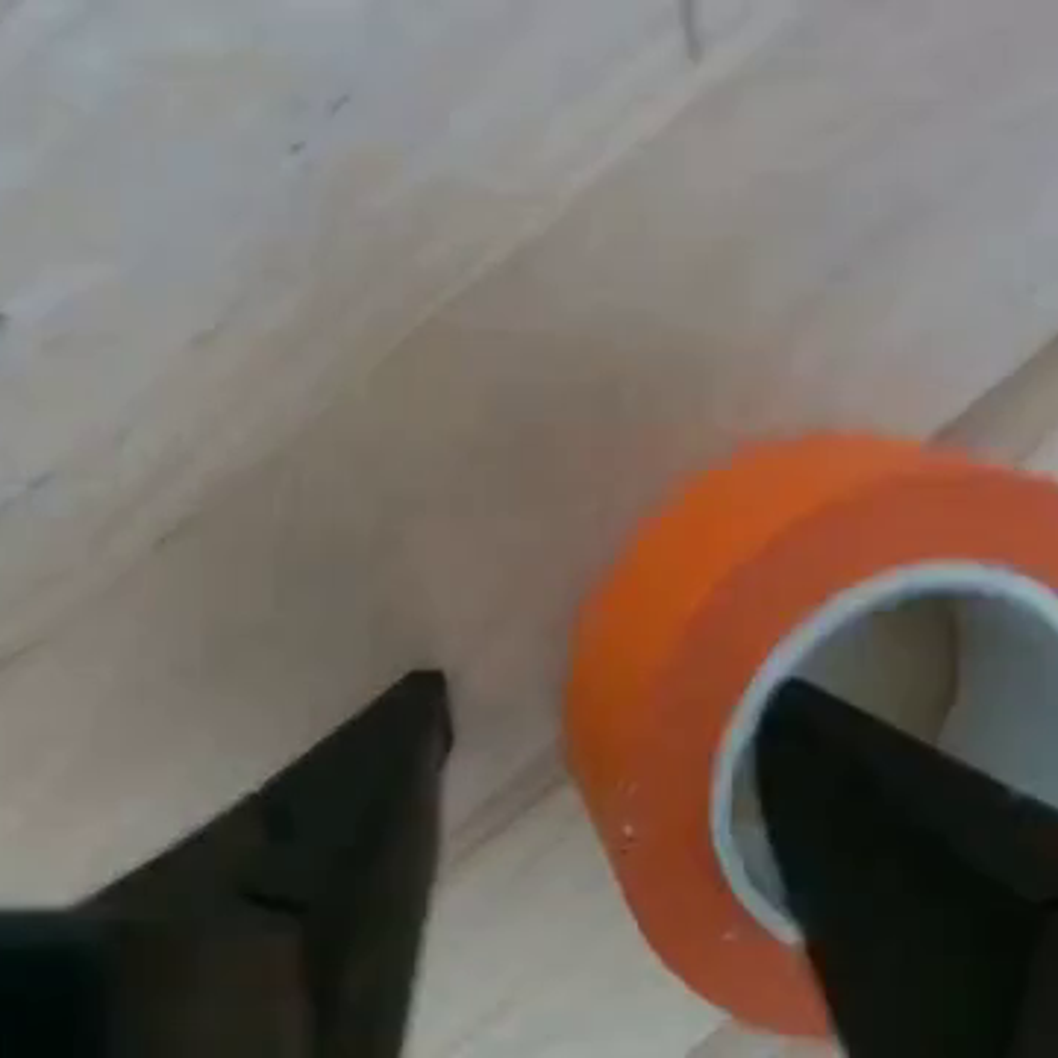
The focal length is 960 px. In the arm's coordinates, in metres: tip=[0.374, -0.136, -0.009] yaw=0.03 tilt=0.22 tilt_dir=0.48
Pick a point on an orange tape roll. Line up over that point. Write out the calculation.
Orange tape roll: pixel (883, 559)
Going straight down, the gripper lands at: (592, 704)
Offset right in the image ≈ 0.018 m
Offset up in the image ≈ 0.024 m
Image right, in the arm's axes = (cos(yaw), sin(yaw)) = (cos(0.03), sin(0.03)) = (1.000, 0.030)
Image up, in the arm's axes = (-sin(yaw), cos(yaw)) = (-0.030, 1.000)
Move = offset right · image right + offset up · image up = 0.018 · (1.000, 0.030) + 0.024 · (-0.030, 1.000) = (0.017, 0.025) m
New position = tip + move = (0.374, -0.136) + (0.017, 0.025) = (0.391, -0.111) m
Length of the move = √(0.017² + 0.025²) = 0.030 m
Lined up to begin with (within 0.02 m)? 0.030 ≥ 0.02, so no
